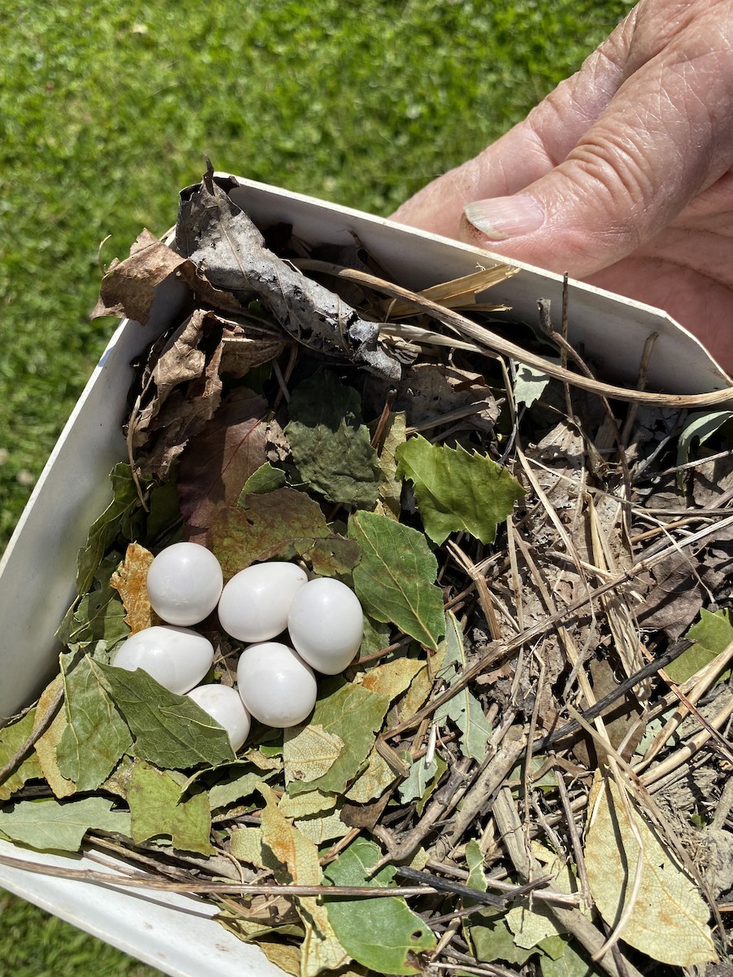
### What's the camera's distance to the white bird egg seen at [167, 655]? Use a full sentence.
The white bird egg seen at [167, 655] has a depth from the camera of 19.1 cm.

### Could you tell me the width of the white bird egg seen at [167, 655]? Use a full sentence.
The white bird egg seen at [167, 655] measures 1.1 cm across.

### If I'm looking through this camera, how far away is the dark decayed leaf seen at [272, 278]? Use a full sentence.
The dark decayed leaf seen at [272, 278] has a depth from the camera of 17.9 cm.

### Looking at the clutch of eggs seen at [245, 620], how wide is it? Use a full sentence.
The clutch of eggs seen at [245, 620] has a width of 4.3 cm.

